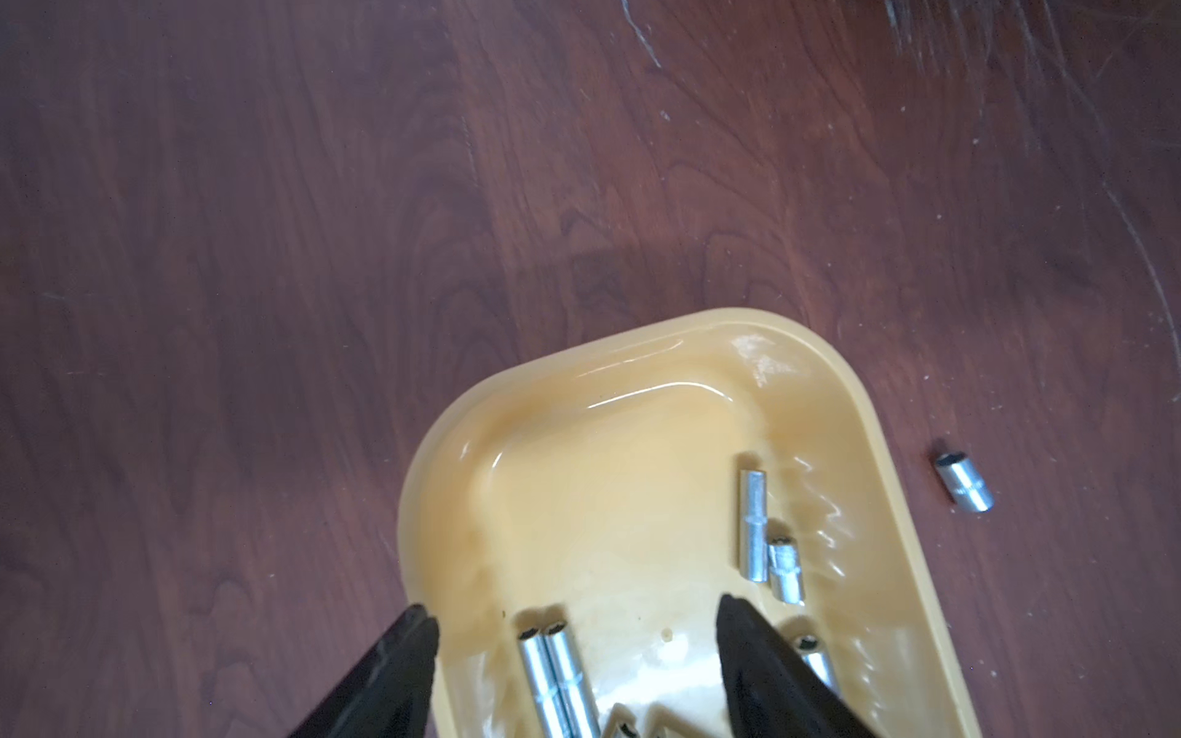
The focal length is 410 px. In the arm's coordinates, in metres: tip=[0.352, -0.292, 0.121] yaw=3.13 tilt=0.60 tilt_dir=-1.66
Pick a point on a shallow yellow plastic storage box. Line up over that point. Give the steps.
Shallow yellow plastic storage box: at (572, 490)
Where the gripper would land: (573, 516)
Offset right in the picture ≈ 0.000 m
Offset up in the picture ≈ 0.012 m
Picture right, in the arm's axes = (cos(yaw), sin(yaw)) = (cos(3.13), sin(3.13)) = (-1.000, 0.012)
Picture up, in the arm's axes = (-sin(yaw), cos(yaw)) = (-0.012, -1.000)
Move = offset right × picture right + offset up × picture up = 0.000 × (-1.000, 0.012) + 0.012 × (-0.012, -1.000) = (0.000, -0.012) m
New position = tip + move = (0.352, -0.292) + (0.000, -0.012) = (0.352, -0.304) m
Distance to move = √(0.000² + (-0.012)²) = 0.012 m
Lined up before moving (within 0.02 m)? 0.012 < 0.02, so yes
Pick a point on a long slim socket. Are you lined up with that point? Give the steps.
Long slim socket: at (752, 480)
Where the gripper would land: (573, 516)
Offset right in the picture ≈ 0.085 m
Offset up in the picture ≈ 0.016 m
Picture right, in the arm's axes = (cos(yaw), sin(yaw)) = (cos(3.13), sin(3.13)) = (-1.000, 0.012)
Picture up, in the arm's axes = (-sin(yaw), cos(yaw)) = (-0.012, -1.000)
Move = offset right × picture right + offset up × picture up = 0.085 × (-1.000, 0.012) + 0.016 × (-0.012, -1.000) = (-0.085, -0.015) m
New position = tip + move = (0.352, -0.292) + (-0.085, -0.015) = (0.267, -0.307) m
Distance to move = √((-0.085)² + (-0.015)²) = 0.086 m
Lined up (within 0.02 m)? 0.086 ≥ 0.02, so no
